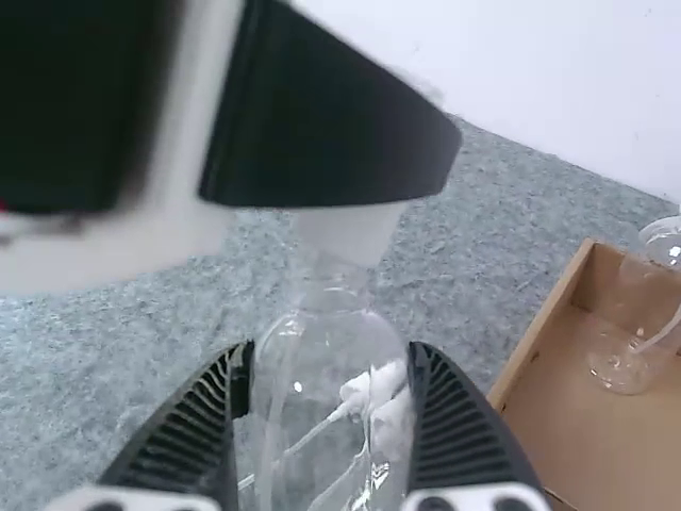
Please tell me the depth of point (192, 449) as seen from the camera.
(A) 3.5 inches
(B) 2.3 inches
(A)
Please tell me the depth of point (387, 351) as seen from the camera.
(A) 4.8 inches
(B) 2.3 inches
(A)
Please tell me the depth of point (188, 483) as seen from the camera.
(A) 2.0 inches
(B) 3.3 inches
(C) 1.2 inches
(B)
